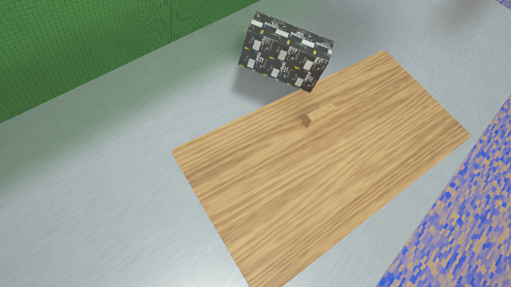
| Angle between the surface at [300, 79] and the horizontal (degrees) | 90° |
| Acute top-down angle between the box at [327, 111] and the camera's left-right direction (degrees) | 35° |
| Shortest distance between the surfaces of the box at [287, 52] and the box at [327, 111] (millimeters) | 47 mm |
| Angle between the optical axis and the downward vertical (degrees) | 30° |
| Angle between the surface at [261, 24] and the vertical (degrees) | 90° |
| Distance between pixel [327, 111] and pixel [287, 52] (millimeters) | 139 mm |
